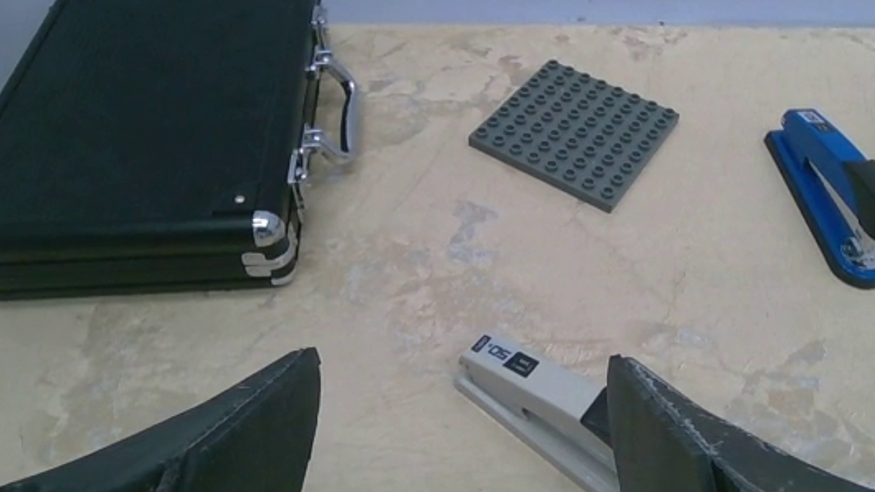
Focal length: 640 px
the grey studded baseplate depth value: 515 millimeters.
the grey studded baseplate lateral side relative to the gripper: Right.
the black case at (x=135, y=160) offset from fingertips along pointing direction: 237 millimeters.
the blue stapler lateral offset from jaws: Right: 249 millimeters.
